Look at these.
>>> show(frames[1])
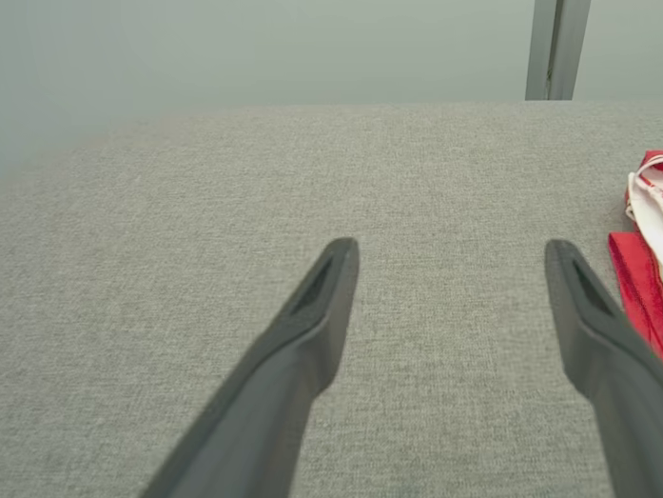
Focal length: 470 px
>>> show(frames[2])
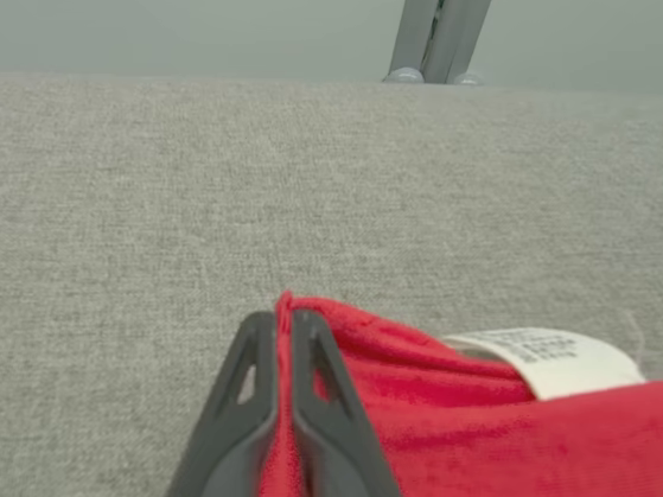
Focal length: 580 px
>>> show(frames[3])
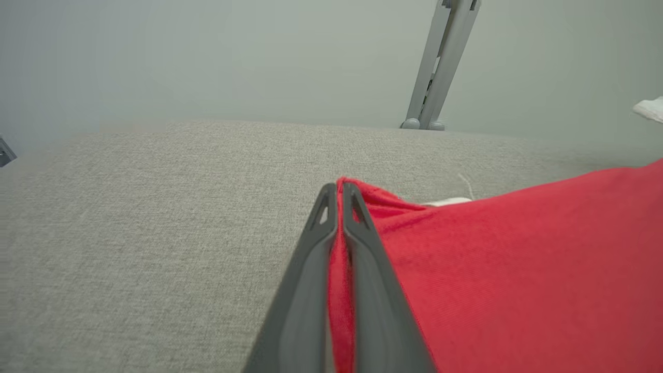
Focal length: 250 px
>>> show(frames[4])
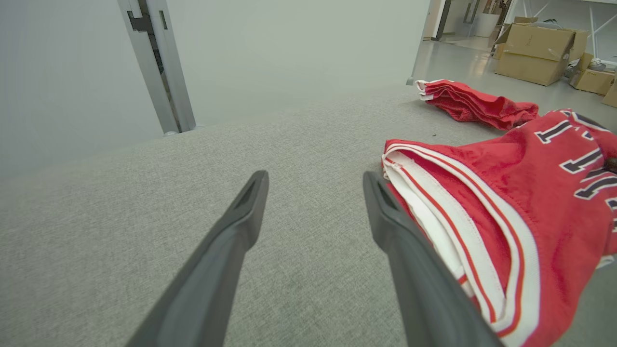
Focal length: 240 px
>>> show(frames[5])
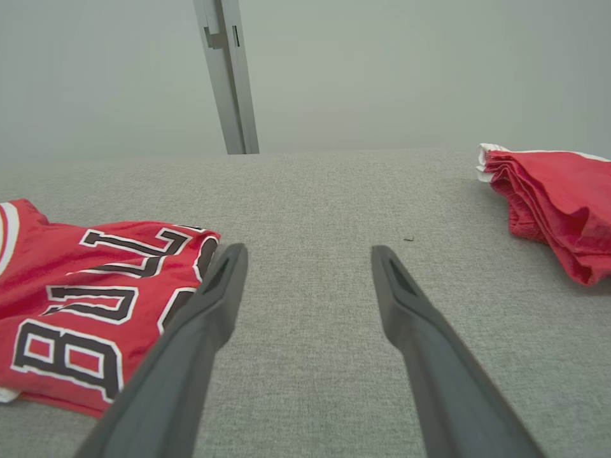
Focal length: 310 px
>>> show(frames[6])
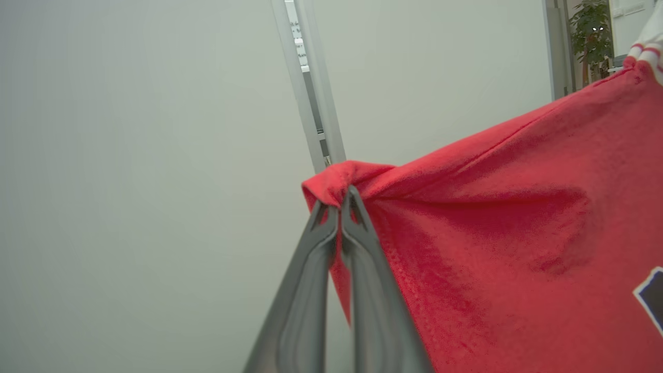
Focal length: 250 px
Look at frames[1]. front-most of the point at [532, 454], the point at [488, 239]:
point at [532, 454]
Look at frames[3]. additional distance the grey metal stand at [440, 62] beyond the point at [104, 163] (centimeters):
30.4
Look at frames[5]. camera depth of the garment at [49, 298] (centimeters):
18.0
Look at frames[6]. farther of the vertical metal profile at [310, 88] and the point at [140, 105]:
vertical metal profile at [310, 88]
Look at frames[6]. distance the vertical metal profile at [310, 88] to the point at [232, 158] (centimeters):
23.9
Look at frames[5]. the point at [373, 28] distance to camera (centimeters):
58.3
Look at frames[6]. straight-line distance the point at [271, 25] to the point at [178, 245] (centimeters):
50.8
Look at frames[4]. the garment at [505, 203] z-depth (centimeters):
18.2
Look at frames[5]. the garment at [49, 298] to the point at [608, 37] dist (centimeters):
93.3
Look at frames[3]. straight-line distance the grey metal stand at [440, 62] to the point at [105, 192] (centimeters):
56.6
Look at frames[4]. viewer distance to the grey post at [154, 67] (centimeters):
50.0
